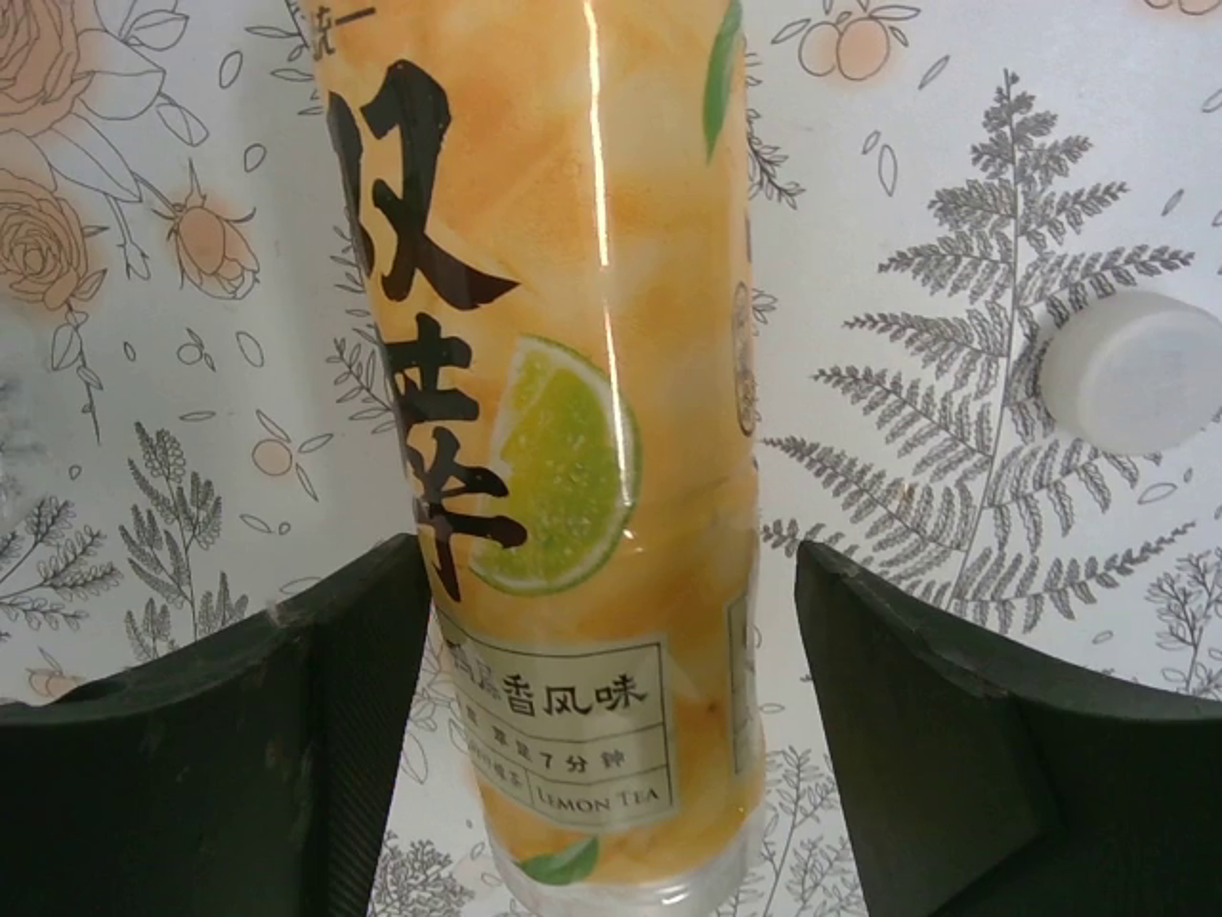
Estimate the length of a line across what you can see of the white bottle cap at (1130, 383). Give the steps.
True size ≈ 3.5 cm
Edge pixels: (1130, 289), (1130, 455)
Size in pixels = 455 - 289 = 166 px
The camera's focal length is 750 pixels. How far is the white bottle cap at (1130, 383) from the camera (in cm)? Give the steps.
Distance from the camera = focal length * true size / size in pixels = 750 * 3.5 / 166 = 15.8 cm
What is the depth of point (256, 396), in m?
0.167
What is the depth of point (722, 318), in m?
0.108
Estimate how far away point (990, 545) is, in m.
0.176
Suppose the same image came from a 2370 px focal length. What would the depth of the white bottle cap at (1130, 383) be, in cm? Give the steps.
Distance from the camera = focal length * true size / size in pixels = 2370 * 3.5 / 166 = 50.0 cm
